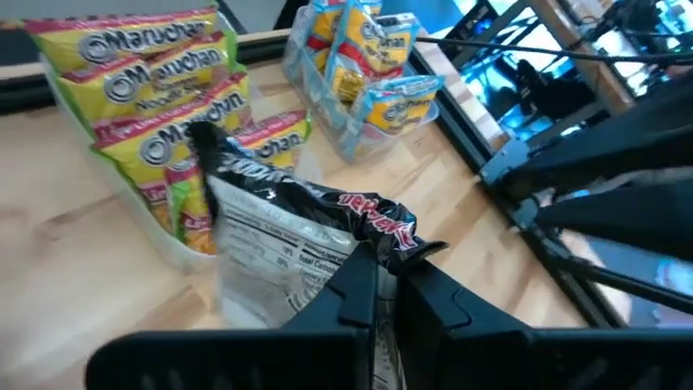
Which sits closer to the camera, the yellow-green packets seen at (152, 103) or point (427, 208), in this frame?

The yellow-green packets seen at (152, 103).

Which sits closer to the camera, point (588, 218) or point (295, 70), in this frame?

Point (588, 218).

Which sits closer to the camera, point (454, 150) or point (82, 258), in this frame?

Point (82, 258).

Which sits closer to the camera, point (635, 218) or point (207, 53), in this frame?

Point (635, 218).

